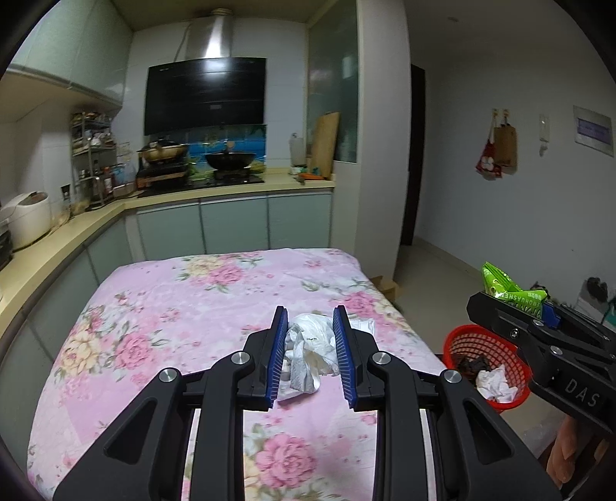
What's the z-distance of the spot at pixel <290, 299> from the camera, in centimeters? ~44.4 centimeters.
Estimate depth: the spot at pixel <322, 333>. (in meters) ~0.115 meters.
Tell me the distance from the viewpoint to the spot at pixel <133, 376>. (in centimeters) ~24.4 centimeters.
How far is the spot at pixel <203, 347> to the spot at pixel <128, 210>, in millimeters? ~1070 millimeters.
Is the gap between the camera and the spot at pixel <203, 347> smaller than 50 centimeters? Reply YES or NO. YES.
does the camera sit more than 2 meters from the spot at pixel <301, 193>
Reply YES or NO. NO.
